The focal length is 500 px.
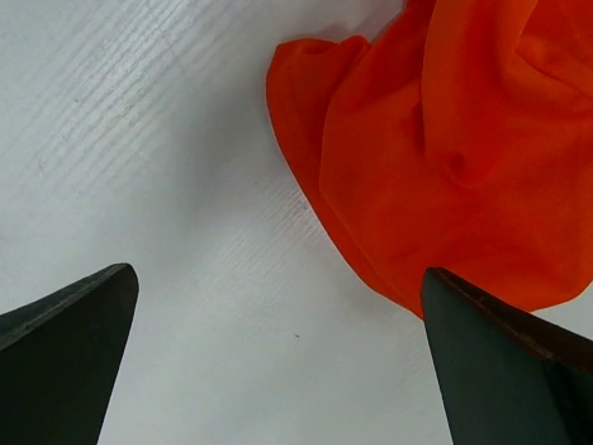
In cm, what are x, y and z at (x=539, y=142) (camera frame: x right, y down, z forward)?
(9.1, -3.0, 18.5)

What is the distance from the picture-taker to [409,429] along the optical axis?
0.960 ft

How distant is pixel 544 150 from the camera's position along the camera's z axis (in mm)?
186

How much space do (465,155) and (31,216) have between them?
0.189 m

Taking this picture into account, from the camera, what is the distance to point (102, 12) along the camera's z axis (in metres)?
0.195

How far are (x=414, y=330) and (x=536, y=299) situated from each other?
7.4 centimetres

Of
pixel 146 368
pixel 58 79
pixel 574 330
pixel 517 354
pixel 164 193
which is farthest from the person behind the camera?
pixel 574 330

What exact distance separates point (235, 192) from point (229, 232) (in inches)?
0.80

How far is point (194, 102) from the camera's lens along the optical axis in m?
0.211

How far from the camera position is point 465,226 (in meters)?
0.208

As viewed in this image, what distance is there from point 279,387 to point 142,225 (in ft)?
0.382

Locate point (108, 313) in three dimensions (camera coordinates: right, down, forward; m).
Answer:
(-0.050, 0.024, 0.131)

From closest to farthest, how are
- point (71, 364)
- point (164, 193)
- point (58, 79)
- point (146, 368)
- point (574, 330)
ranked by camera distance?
point (71, 364), point (58, 79), point (164, 193), point (146, 368), point (574, 330)

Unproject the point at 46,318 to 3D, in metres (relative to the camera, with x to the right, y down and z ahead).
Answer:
(-0.051, 0.020, 0.100)

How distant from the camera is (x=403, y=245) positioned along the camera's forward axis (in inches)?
8.18

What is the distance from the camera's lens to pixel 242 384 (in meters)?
0.268

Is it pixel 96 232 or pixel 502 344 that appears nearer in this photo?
pixel 502 344

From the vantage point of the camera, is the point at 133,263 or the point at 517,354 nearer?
the point at 517,354

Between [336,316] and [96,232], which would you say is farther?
[336,316]

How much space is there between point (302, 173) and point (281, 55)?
2.01 inches

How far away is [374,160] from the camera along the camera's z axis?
194 mm

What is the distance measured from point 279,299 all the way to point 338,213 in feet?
0.224

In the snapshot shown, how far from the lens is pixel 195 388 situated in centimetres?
26.5
